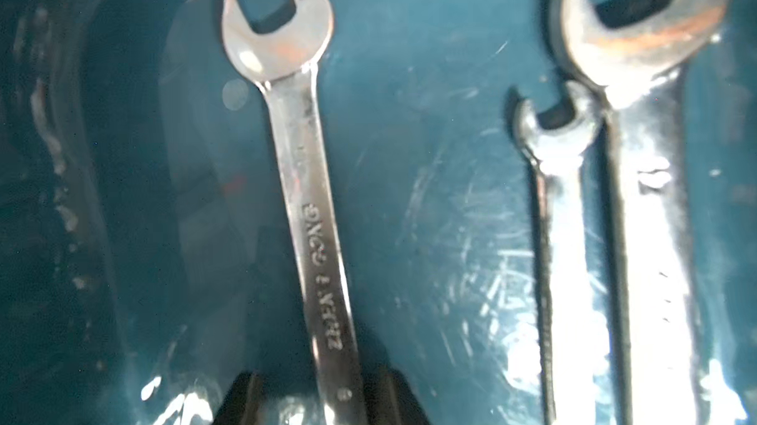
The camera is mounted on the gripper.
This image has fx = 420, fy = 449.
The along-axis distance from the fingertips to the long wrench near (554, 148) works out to 1 cm.
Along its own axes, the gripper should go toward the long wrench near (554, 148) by 4 cm right and 5 cm up.
